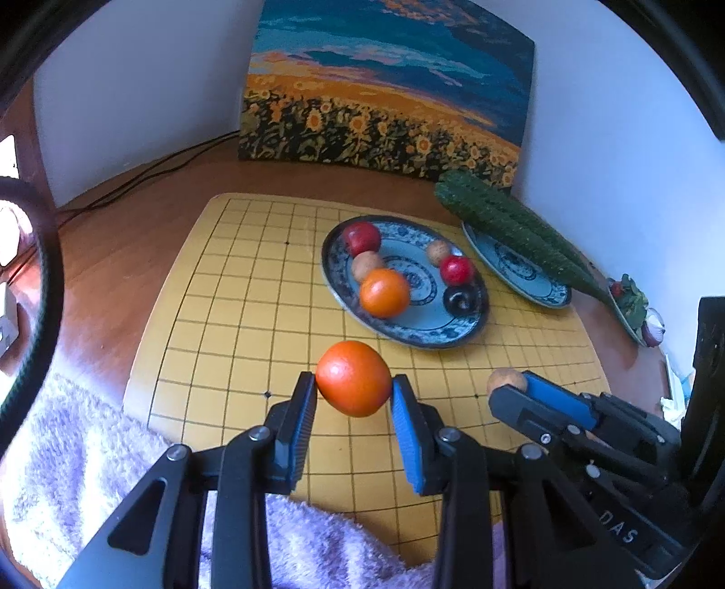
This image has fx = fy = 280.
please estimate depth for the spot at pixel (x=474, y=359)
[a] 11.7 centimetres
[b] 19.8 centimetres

b

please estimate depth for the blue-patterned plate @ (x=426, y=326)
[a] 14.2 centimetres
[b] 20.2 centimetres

b

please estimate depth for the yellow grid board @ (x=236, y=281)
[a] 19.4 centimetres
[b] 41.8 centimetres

a

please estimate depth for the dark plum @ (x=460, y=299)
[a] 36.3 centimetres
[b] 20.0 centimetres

b

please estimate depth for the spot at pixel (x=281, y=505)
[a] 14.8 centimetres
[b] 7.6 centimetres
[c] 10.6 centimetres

c

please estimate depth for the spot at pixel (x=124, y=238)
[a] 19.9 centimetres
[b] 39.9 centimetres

a

